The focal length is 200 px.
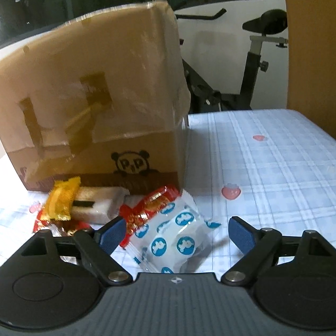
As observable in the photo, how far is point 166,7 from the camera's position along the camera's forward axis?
14.7 cm

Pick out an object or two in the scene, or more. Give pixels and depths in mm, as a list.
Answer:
- pale block-shaped pack [103,205]: 227 mm

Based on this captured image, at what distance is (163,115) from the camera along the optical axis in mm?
191

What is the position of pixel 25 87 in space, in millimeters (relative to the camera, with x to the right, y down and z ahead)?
(-177, -100, 186)

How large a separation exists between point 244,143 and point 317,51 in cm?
36.7

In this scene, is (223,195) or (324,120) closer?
(223,195)

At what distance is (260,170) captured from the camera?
0.265 metres

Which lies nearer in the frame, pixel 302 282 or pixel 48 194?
pixel 302 282

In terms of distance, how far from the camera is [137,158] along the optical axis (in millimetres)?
228

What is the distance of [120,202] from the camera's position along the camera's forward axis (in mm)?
248

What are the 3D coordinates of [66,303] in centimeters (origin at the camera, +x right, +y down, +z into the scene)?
(-3.0, 3.9, 4.3)

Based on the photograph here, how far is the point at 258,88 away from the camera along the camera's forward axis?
3.314 feet

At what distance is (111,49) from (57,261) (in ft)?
0.567

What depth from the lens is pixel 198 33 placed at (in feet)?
3.770

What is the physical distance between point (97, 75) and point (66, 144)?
97 millimetres

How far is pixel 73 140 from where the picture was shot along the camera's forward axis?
0.196 meters

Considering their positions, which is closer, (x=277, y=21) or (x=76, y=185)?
(x=76, y=185)

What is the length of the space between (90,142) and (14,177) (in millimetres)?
330
